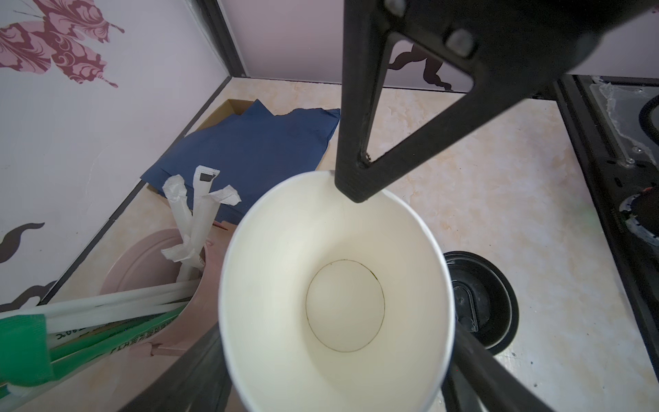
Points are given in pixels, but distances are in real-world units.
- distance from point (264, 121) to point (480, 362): 43 centimeters
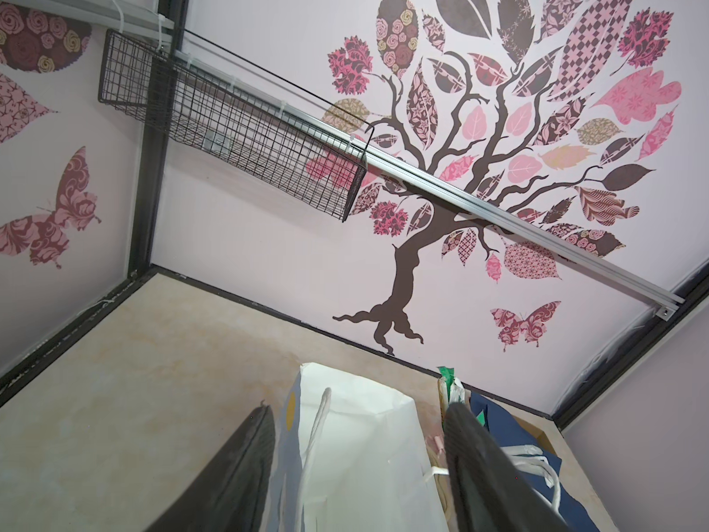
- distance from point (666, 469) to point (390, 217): 81 centimeters
